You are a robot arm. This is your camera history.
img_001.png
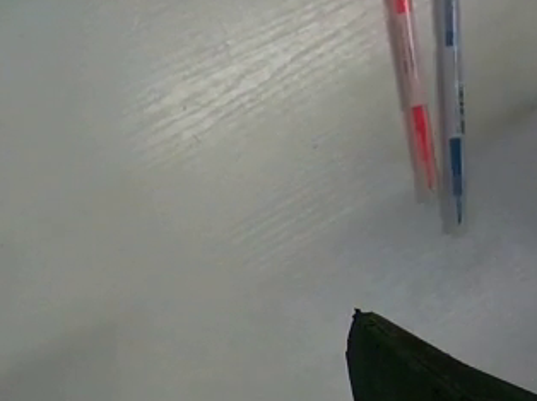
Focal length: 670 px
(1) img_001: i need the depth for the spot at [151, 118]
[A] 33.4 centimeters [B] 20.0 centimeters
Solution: A
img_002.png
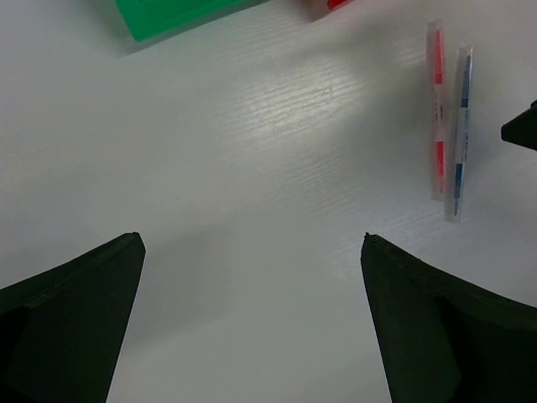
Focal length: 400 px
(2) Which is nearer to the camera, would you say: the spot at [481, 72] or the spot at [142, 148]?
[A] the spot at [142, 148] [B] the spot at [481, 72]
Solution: A
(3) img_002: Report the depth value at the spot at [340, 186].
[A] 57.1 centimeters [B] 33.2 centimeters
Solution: B
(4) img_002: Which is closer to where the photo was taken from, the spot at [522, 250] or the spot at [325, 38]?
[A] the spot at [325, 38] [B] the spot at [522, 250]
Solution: A
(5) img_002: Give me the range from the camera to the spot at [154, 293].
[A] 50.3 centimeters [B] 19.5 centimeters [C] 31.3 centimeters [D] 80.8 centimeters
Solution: C
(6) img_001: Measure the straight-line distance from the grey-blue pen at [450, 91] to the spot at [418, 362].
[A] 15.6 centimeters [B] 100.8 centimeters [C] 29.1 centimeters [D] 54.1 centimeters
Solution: C
